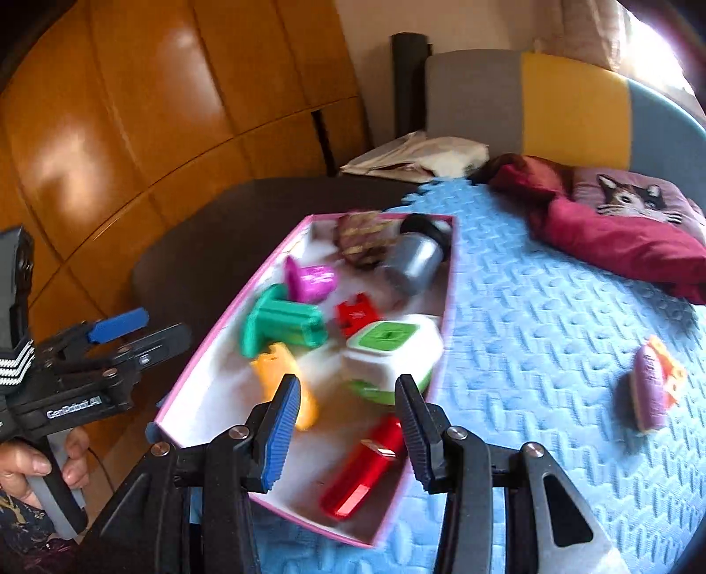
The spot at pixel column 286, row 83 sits 83.9 centimeters from the camera.
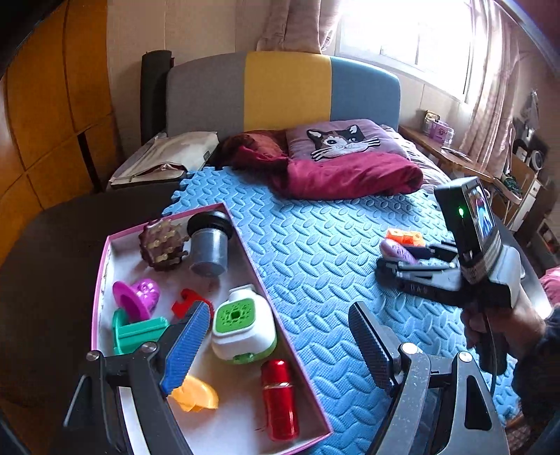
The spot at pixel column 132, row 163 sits 58.8 centimeters from the camera.
